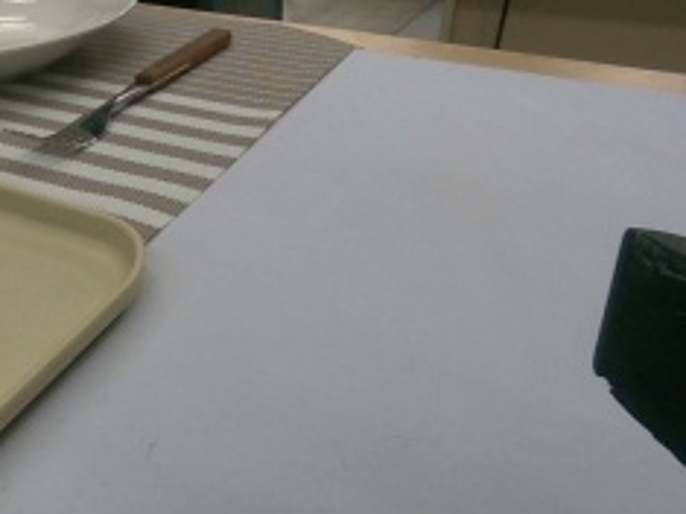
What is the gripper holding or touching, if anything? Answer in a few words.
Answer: Nothing that can be seen
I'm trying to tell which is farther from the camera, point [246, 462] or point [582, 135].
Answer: point [582, 135]
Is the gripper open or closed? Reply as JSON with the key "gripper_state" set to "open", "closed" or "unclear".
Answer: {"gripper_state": "unclear"}
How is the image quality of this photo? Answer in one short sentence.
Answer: The photo is low in resolution and a bit soft, but the main objects are still easy to make out.
